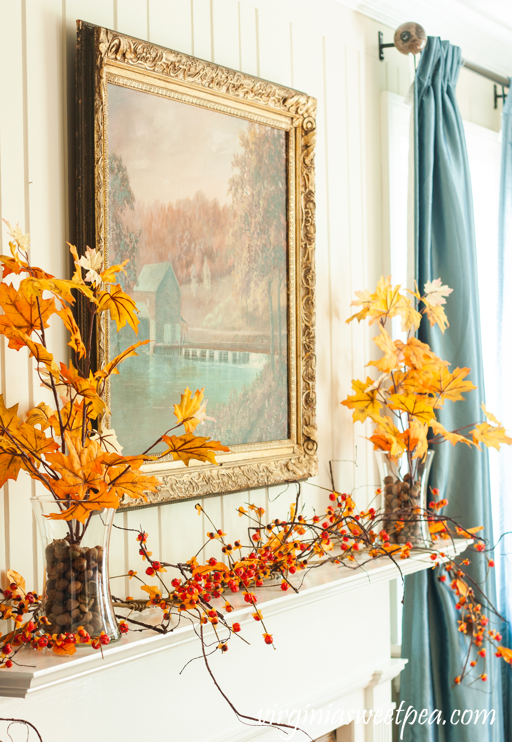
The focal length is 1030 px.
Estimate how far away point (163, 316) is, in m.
1.907
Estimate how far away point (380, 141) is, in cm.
239.3
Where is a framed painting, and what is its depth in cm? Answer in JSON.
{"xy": [203, 254], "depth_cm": 196.5}
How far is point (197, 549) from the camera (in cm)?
196.3
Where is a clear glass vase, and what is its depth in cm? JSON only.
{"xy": [75, 570], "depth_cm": 158.7}
